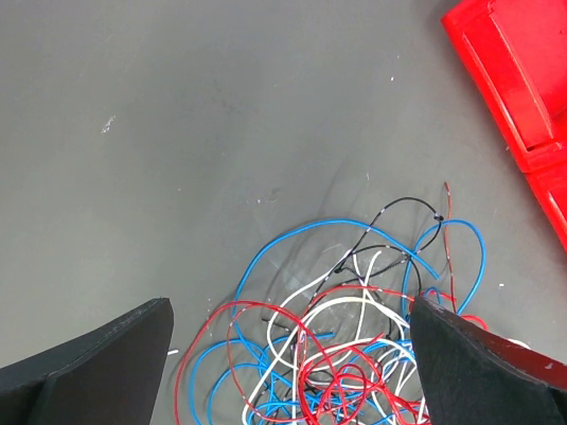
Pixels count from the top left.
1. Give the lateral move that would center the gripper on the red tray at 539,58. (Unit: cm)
Approximately 18.2 cm right.
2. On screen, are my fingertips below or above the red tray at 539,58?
In the image, the fingertips are below the red tray at 539,58.
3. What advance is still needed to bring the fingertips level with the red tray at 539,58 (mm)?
Estimated 222 mm.
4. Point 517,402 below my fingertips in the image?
Yes.
